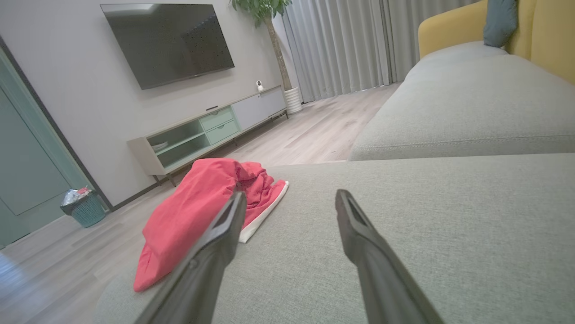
Input: Figure out whether point x=223, y=225 or point x=103, y=47 is nearer the camera.
Output: Point x=223, y=225 is in front.
Input: hey which is further back, point x=45, y=92 or point x=250, y=82
Output: It would be point x=250, y=82.
Input: What is the distance between the camera and point x=479, y=223?
Output: The camera is 0.7 feet from point x=479, y=223.
Input: Check whether the distance from the camera to point x=218, y=14 is below 21 feet.
Output: yes
